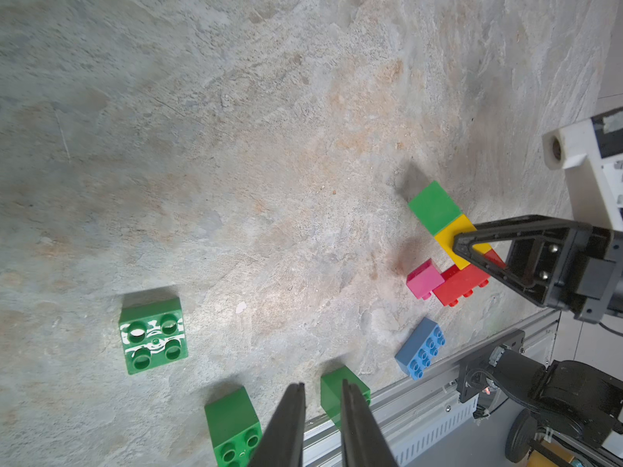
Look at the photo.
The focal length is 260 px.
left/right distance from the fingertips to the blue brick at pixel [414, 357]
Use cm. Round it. 11 centimeters to the right.
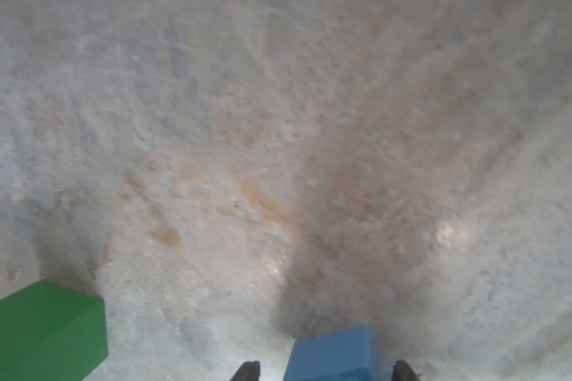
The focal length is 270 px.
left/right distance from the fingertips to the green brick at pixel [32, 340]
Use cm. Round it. 11 centimeters to the left.
